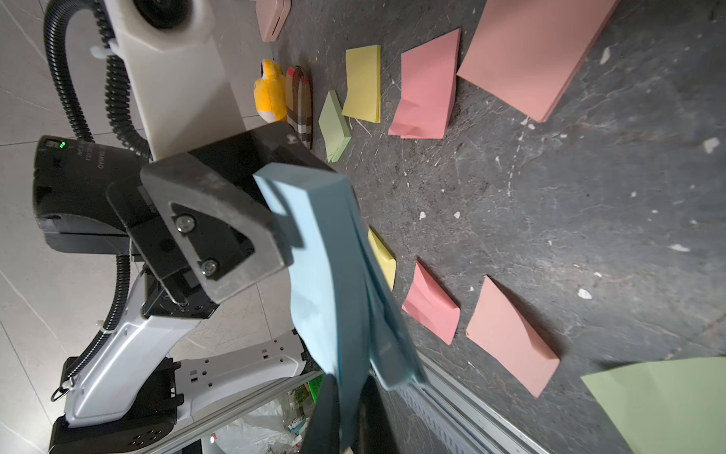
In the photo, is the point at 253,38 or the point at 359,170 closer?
the point at 359,170

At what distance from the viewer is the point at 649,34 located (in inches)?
5.44

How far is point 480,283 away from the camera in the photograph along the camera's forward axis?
0.271 meters

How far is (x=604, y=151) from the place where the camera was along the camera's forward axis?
0.536ft

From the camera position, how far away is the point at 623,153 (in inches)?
6.16

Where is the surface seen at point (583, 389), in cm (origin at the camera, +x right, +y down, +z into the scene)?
(16.5, 11.4, 20.7)

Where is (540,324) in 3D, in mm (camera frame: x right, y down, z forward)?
(144, 75, 225)

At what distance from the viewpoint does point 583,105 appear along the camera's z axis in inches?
6.55

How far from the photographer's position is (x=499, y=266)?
0.806 feet

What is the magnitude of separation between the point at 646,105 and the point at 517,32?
0.282 ft

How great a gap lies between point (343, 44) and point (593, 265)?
0.373 metres

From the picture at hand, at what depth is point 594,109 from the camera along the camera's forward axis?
16.3cm

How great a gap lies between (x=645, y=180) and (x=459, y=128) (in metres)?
0.130

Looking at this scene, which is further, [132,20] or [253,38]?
[253,38]

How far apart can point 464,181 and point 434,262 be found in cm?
10.5

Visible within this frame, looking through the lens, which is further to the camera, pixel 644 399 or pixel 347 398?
pixel 644 399

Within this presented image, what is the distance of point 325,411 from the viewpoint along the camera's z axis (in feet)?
0.239

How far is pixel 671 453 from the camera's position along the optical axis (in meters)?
0.170

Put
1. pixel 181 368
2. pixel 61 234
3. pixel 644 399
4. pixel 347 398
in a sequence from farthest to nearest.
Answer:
1. pixel 181 368
2. pixel 644 399
3. pixel 61 234
4. pixel 347 398

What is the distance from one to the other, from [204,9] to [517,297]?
27.4 centimetres

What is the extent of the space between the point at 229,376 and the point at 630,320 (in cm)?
48.5

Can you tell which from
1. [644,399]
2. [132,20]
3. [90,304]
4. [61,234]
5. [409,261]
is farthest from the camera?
[90,304]

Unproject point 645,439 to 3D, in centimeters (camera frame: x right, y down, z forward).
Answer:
(18.3, 12.9, 18.0)
